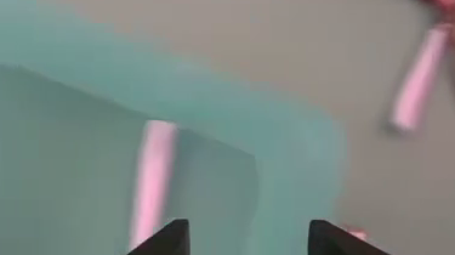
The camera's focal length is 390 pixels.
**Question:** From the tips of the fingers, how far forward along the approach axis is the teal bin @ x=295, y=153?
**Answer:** The forward distance from the fingertips along the tool axis to the teal bin @ x=295, y=153 is 13.7 cm.

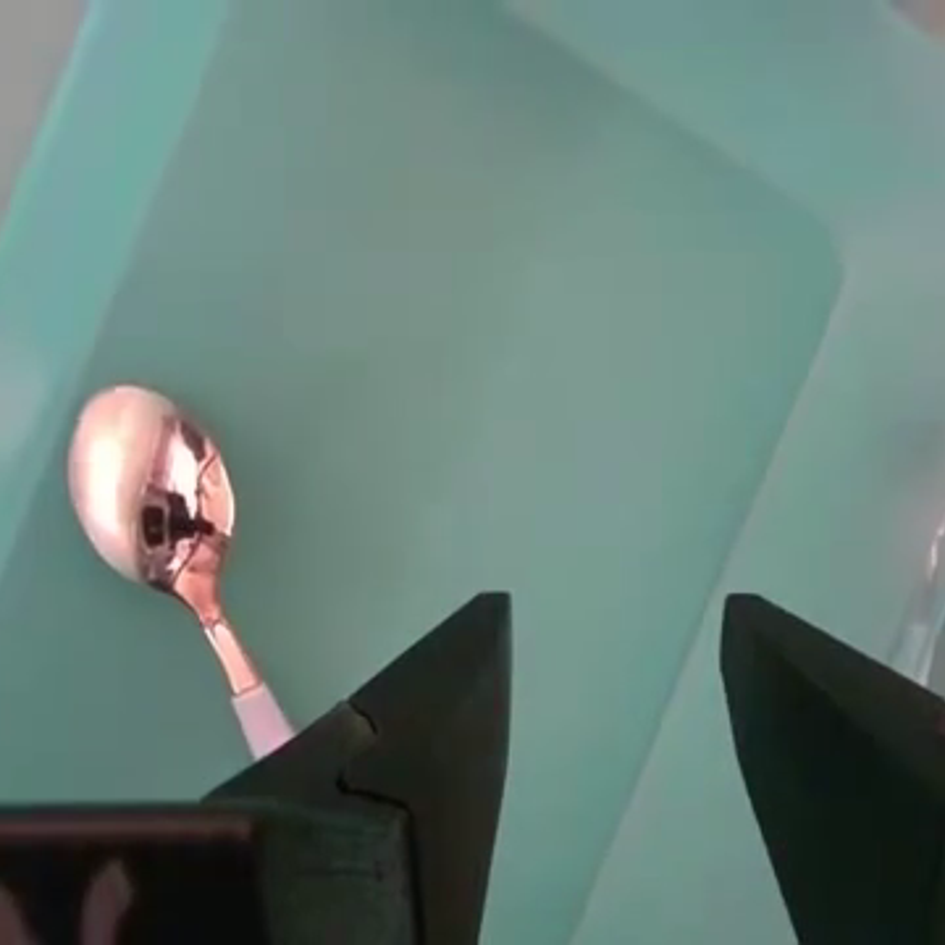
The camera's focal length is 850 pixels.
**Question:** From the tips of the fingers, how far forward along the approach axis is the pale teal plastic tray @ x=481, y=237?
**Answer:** The forward distance from the fingertips along the tool axis to the pale teal plastic tray @ x=481, y=237 is 10.8 cm.

